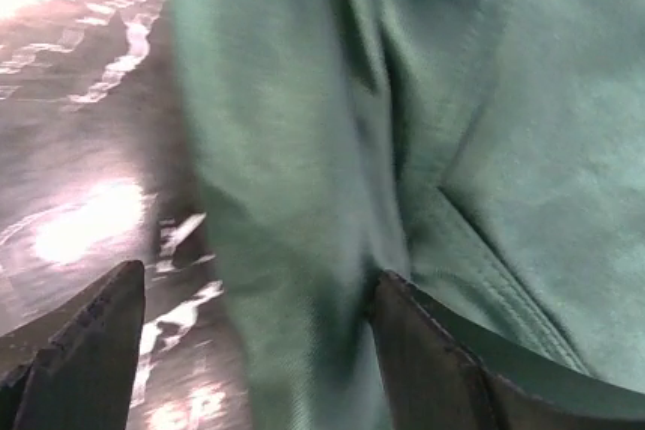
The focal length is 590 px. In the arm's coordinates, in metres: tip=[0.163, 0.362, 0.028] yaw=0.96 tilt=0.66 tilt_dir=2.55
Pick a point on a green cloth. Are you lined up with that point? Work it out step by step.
Green cloth: at (460, 87)
Where the gripper would land if lowered vertically: (252, 276)
Gap right in the picture: about 0.053 m
Gap up in the picture: about 0.048 m
Picture right, in the arm's axes = (cos(yaw), sin(yaw)) = (cos(0.96), sin(0.96)) = (0.574, 0.819)
Picture up, in the arm's axes = (-sin(yaw), cos(yaw)) = (-0.819, 0.574)
Move = gap right * picture right + gap up * picture up = 0.053 * (0.574, 0.819) + 0.048 * (-0.819, 0.574) = (-0.009, 0.071) m
Target = tip + move = (0.163, 0.362) + (-0.009, 0.071) = (0.154, 0.433) m
Distance to move = sqrt((-0.009)^2 + 0.071^2) = 0.072 m
Lined up (within 0.02 m)? 0.072 >= 0.02, so no
